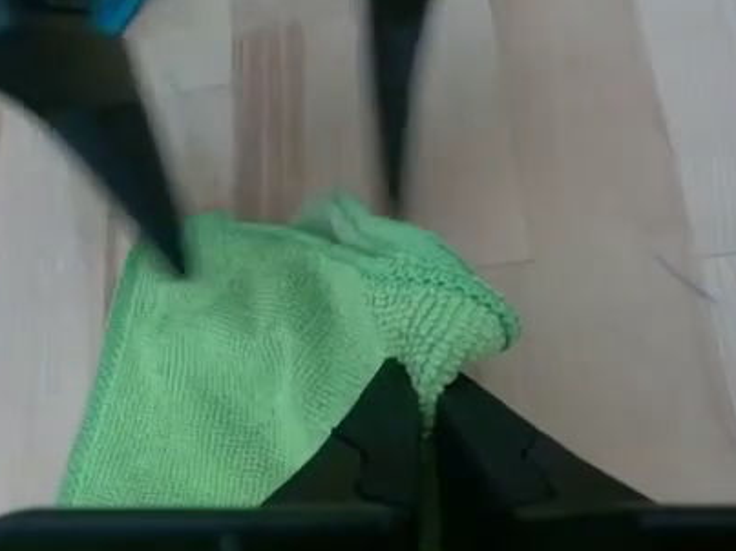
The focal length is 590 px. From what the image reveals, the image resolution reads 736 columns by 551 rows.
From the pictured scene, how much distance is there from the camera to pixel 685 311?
169mm

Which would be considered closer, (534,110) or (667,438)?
(667,438)

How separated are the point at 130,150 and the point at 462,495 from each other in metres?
0.13

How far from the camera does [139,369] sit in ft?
0.62

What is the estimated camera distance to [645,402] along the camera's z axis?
164 millimetres

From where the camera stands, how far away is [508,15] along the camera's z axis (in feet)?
0.67

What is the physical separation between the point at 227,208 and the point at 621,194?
0.13 metres

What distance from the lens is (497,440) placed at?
0.238 ft

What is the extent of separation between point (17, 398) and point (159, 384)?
54 mm

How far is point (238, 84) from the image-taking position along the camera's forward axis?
0.706 feet

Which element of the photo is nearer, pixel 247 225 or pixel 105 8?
pixel 247 225

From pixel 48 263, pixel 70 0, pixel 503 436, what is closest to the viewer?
pixel 503 436

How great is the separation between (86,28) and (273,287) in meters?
0.09

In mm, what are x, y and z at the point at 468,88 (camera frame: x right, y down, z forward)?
(34, -63, 199)

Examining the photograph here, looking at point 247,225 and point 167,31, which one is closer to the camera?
point 247,225

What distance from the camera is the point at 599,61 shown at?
194 millimetres

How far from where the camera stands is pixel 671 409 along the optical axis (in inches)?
6.39

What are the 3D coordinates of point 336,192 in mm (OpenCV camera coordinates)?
(-10, -27, 195)

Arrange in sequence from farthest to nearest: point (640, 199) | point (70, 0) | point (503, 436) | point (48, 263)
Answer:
1. point (48, 263)
2. point (640, 199)
3. point (70, 0)
4. point (503, 436)

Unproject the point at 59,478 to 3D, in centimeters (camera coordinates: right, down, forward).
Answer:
(-9.9, 6.5, 18.6)

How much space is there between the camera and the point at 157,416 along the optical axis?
0.18 meters

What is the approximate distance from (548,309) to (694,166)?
2.48 inches

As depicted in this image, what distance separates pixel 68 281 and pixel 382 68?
135 mm
